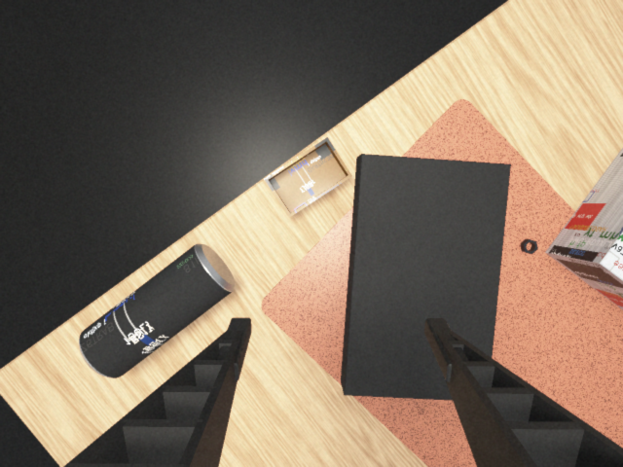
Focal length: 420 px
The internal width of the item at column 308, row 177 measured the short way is 0.036 m.
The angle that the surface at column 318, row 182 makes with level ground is 0°.
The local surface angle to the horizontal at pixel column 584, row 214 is 90°.
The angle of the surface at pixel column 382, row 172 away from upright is 90°.
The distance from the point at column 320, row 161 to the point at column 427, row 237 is 0.120 m.
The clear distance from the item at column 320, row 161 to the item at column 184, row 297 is 0.075 m.
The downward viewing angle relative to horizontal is 85°.
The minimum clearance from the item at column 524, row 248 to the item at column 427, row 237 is 0.032 m.
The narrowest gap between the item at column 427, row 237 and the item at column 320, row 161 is 0.005 m.
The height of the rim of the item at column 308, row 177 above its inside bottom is 0.017 m.
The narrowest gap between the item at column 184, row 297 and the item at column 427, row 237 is 0.104 m.
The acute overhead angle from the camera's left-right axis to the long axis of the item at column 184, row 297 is 37°.
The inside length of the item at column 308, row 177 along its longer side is 0.063 m.
